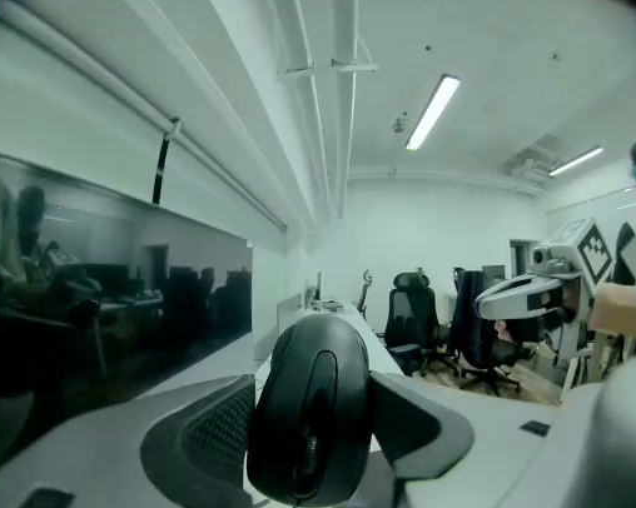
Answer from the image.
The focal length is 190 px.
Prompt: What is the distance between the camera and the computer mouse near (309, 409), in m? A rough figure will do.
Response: Depth: 0.08 m.

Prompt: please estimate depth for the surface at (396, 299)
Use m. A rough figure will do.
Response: I'd say 1.71 m.

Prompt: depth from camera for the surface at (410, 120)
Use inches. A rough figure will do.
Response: Depth: 86 in.

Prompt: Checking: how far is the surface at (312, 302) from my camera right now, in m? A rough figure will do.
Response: Looks like 2.42 m.

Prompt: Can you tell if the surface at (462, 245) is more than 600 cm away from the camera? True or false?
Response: False.

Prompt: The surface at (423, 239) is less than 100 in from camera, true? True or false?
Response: False.

